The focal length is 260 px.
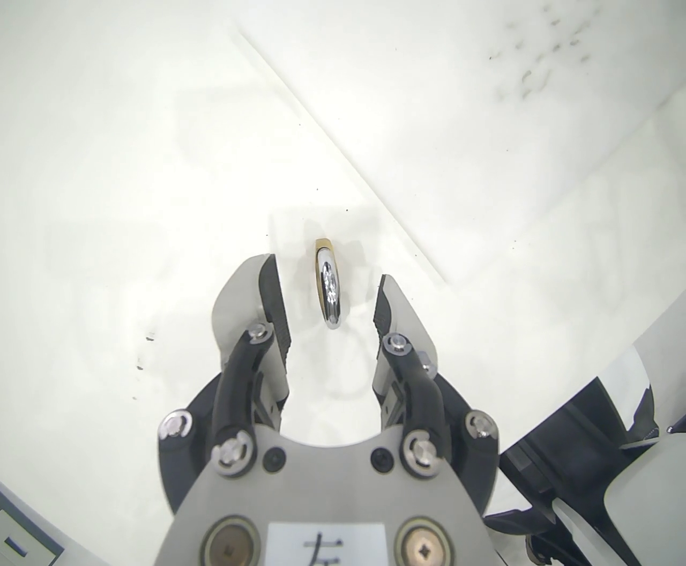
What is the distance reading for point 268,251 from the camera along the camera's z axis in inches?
6.38

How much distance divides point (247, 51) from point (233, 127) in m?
0.04

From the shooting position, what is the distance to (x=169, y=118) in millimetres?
142

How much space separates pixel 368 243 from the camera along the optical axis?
6.48 inches

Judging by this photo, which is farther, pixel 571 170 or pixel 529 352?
pixel 529 352

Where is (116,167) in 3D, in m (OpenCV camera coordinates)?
(-0.130, -0.069, 0.145)

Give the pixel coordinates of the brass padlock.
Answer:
[329, 287]

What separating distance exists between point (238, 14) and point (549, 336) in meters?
0.30

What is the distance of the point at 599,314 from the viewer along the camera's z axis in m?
0.19

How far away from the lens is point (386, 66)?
142 mm

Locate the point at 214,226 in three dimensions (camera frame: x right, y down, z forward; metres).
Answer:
(-0.074, -0.035, 0.157)

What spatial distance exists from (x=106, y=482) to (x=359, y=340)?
243 millimetres

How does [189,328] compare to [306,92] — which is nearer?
[306,92]

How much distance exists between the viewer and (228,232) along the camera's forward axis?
158mm

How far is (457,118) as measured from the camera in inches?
5.91

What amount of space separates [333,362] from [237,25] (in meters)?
0.21

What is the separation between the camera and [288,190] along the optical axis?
15.5 cm
